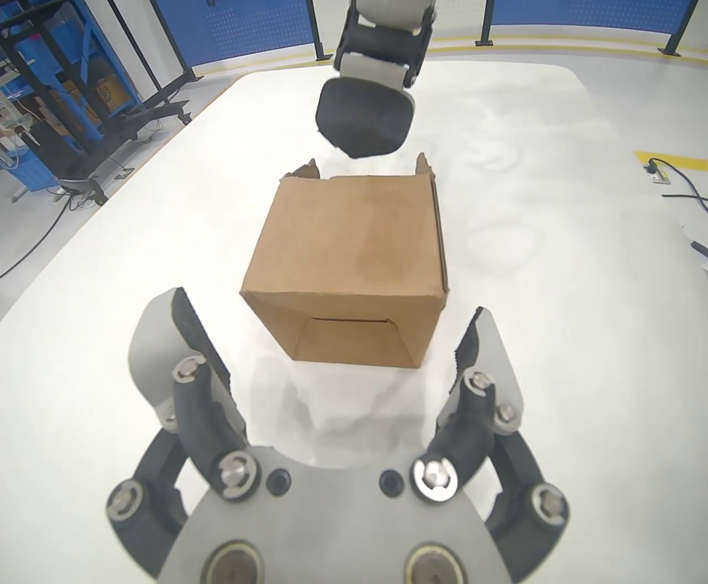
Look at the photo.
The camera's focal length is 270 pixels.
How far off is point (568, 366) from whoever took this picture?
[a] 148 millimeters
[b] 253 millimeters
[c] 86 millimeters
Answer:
[a]
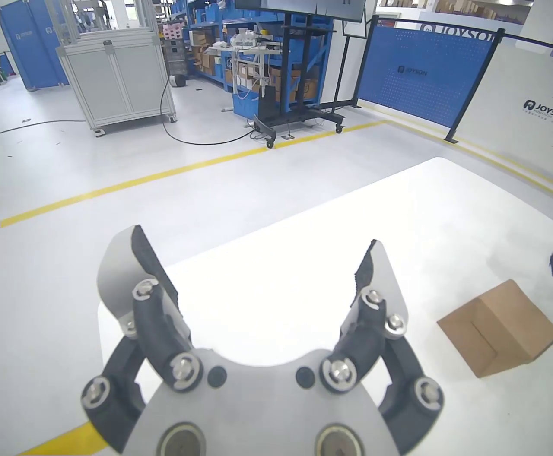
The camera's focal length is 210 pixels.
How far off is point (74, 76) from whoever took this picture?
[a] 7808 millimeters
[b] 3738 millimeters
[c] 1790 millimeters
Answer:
[c]
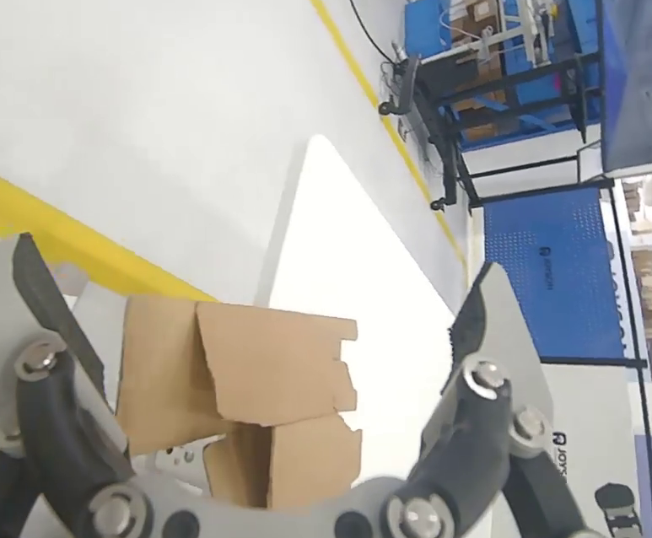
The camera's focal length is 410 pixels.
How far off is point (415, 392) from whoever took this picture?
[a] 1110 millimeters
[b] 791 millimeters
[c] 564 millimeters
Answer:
[c]
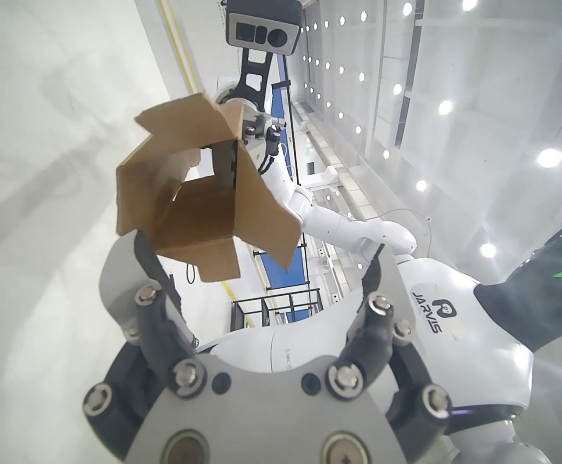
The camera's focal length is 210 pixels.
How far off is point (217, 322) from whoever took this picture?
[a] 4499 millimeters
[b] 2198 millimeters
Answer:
[b]
